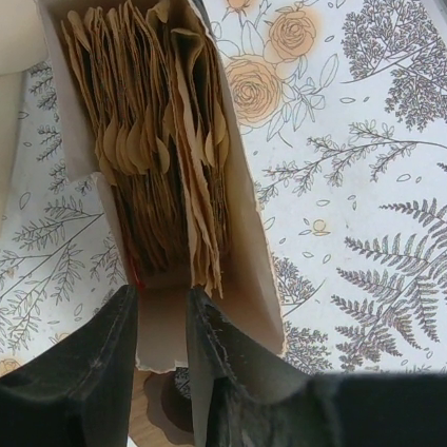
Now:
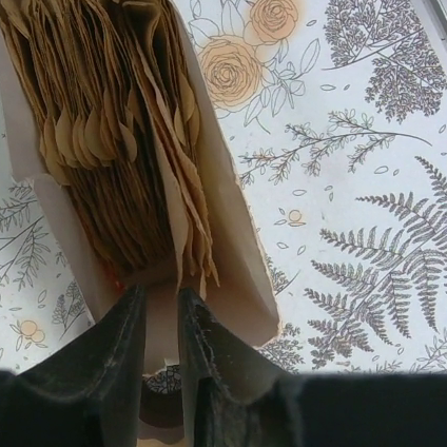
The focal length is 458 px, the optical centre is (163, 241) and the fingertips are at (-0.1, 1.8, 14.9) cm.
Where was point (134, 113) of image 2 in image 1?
[169, 128]
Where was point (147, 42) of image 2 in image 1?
[188, 66]
